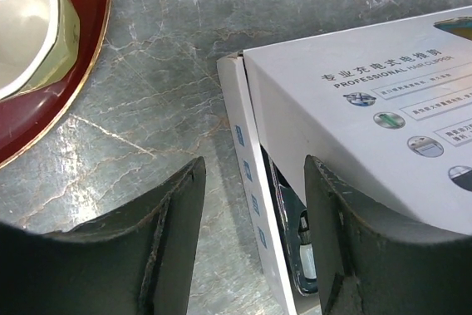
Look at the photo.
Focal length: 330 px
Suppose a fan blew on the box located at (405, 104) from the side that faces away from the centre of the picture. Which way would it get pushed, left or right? left
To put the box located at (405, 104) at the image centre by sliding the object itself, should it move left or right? left
